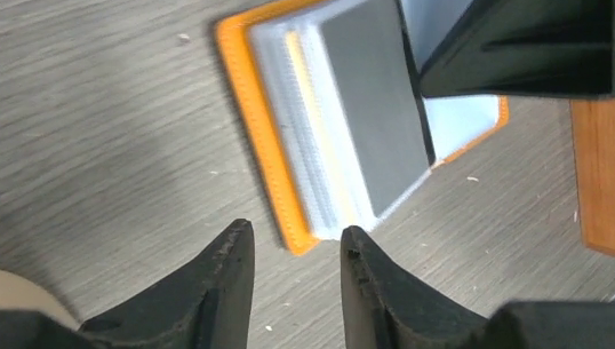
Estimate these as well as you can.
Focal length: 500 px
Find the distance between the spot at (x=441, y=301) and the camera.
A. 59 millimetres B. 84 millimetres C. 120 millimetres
B
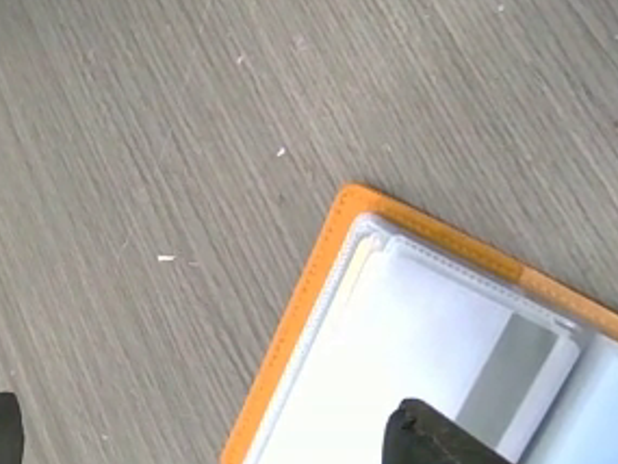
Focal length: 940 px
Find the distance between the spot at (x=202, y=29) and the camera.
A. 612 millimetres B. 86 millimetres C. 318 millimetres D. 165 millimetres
C
